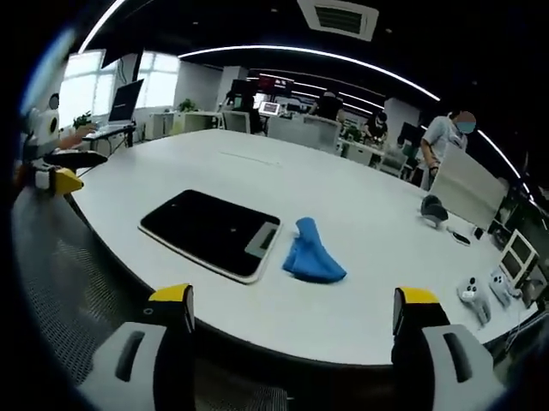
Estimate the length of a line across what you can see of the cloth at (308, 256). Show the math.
Real size ≈ 6.1 cm
Endpoints: (286, 270), (323, 247)
Size in the image = sqrt((323 - 286)^2 + (270 - 247)^2) = 44 px
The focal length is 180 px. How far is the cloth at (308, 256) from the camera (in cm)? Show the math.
Depth = focal length * real size / size in the image = 180 * 6.1 / 44 = 25.0 cm
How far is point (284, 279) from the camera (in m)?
0.227
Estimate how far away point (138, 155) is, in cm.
52.5
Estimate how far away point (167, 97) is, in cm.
388.7
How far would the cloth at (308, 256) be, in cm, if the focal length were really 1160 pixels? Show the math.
Depth = focal length * real size / size in the image = 1160 * 6.1 / 44 = 160.8 cm
